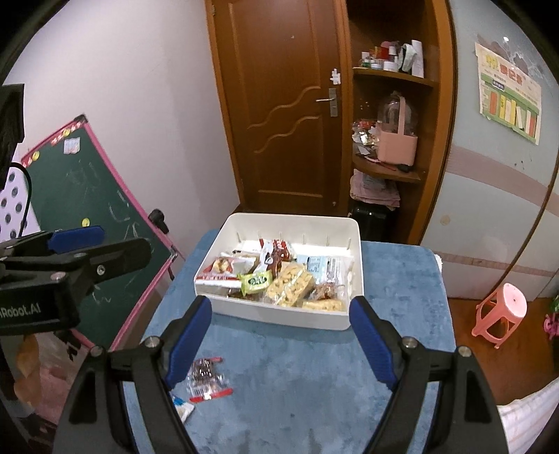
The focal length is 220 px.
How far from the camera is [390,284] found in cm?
42.3

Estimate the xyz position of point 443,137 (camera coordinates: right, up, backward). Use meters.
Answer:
(0.559, 0.352, -0.508)

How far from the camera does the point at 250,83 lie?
1.133 m

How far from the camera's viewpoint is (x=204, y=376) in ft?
1.018

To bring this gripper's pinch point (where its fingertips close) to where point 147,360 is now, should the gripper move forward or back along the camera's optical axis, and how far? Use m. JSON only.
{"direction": "back", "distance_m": 0.069}

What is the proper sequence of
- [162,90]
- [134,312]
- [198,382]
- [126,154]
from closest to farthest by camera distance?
[198,382]
[134,312]
[126,154]
[162,90]

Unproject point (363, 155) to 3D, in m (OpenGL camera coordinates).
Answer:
(0.388, 0.395, -0.890)

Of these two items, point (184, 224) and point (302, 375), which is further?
point (184, 224)

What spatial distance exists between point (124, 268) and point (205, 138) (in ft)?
4.560

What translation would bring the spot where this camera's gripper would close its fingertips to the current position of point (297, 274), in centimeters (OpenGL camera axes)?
(3.1, -2.7, -26.3)

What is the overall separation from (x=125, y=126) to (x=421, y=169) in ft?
4.183

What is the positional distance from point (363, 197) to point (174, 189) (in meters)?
1.041

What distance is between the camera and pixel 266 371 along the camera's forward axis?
322 millimetres

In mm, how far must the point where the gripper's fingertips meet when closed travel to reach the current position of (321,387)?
271

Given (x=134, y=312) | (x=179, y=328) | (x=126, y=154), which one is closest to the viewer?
(x=179, y=328)

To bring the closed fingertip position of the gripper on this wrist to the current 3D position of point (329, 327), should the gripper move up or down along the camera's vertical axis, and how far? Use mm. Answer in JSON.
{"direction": "down", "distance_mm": 121}

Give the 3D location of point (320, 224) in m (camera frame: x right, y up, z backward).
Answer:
(0.096, 0.038, -0.496)

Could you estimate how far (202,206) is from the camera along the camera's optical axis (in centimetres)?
135.9

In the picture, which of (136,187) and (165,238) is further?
(136,187)

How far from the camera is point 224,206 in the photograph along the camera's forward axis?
161.0cm

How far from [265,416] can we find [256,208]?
1700 mm

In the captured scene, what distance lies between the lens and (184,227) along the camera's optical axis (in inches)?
47.99

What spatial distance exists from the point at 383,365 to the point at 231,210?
1.744 metres

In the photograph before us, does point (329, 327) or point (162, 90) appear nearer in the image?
point (329, 327)

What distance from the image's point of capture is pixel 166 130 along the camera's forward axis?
2.979ft

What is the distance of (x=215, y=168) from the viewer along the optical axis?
1.408m

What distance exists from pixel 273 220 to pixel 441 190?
68.7 centimetres
